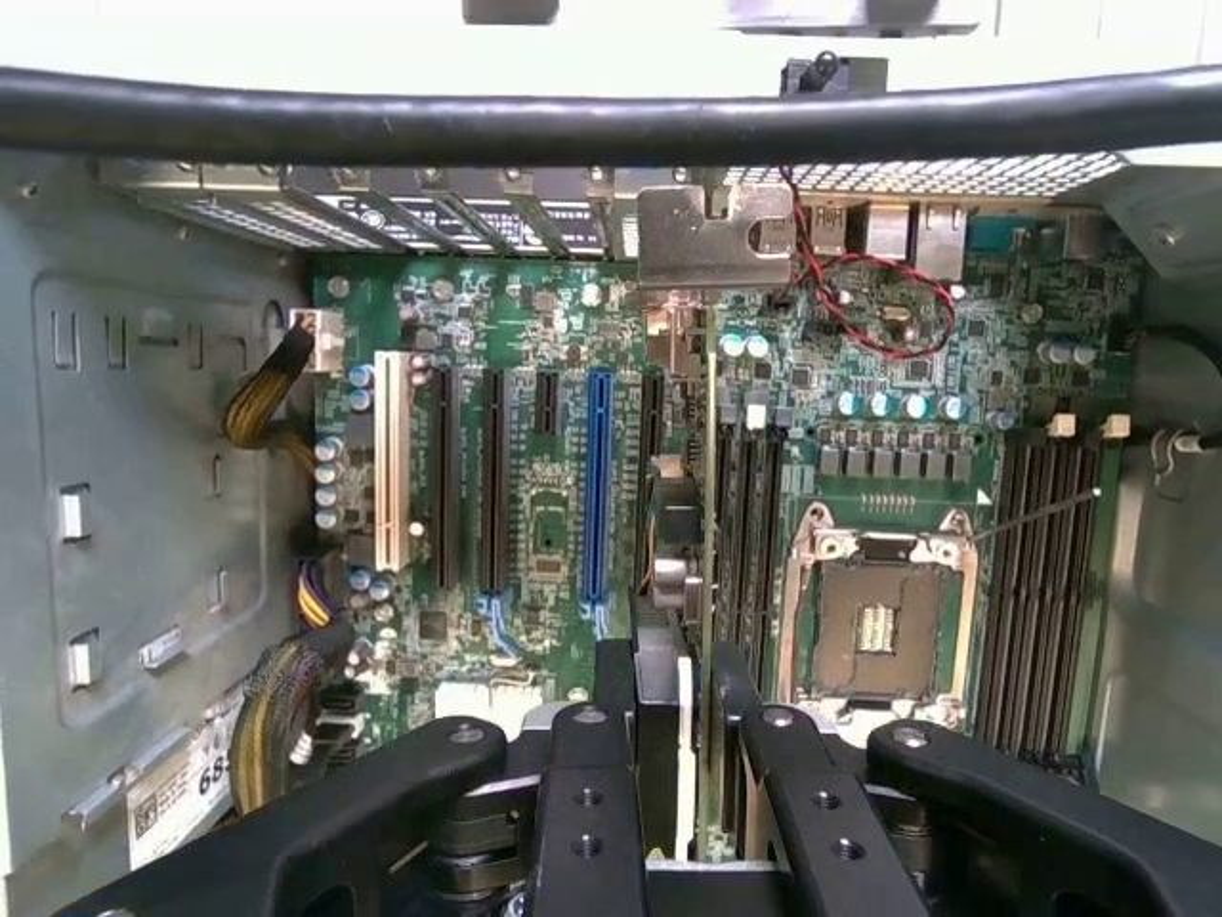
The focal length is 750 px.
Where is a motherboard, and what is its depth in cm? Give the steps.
Location: (510, 409)
Edges: (316, 476), (1116, 483)
Size in the image = sqrt((1116 - 316)^2 + (483 - 476)^2) = 800 px
Real size ≈ 31.7 cm
Distance from the camera = focal length * real size / size in the image = 750 * 31.7 / 800 = 29.7 cm
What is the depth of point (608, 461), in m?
0.299
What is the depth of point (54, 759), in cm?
18.2
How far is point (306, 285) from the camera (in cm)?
29.9
